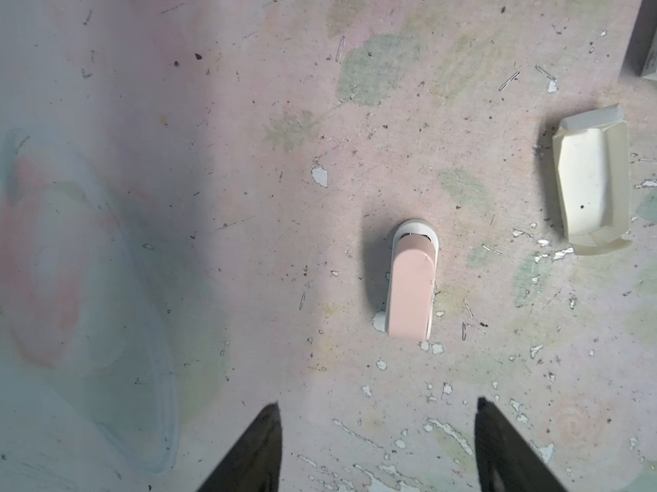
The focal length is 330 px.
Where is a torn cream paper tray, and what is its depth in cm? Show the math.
Position in the image: (591, 140)
Edge pixels: (588, 111), (599, 254)
Size in pixels = √((599 - 588)² + (254 - 111)²) = 143 px
True size ≈ 7.0 cm
Depth = focal length × true size / size in pixels = 330 × 7.0 / 143 = 16.2 cm
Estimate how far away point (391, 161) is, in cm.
19.7
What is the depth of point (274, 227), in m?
0.216
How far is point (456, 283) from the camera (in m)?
0.211
